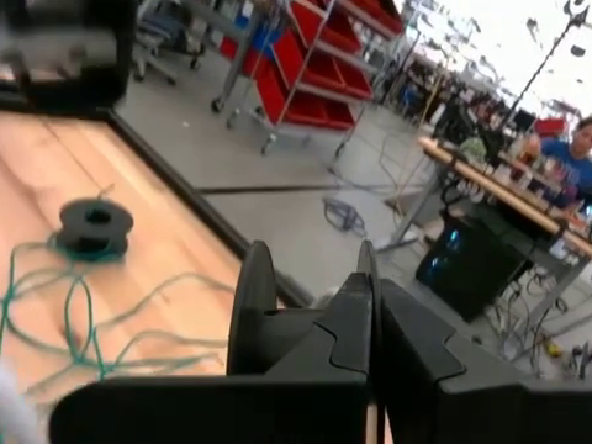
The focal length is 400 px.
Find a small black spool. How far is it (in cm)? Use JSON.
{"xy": [95, 221], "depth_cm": 41.9}
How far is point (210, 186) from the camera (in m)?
2.27
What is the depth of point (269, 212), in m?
2.36
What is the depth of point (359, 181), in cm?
367.6
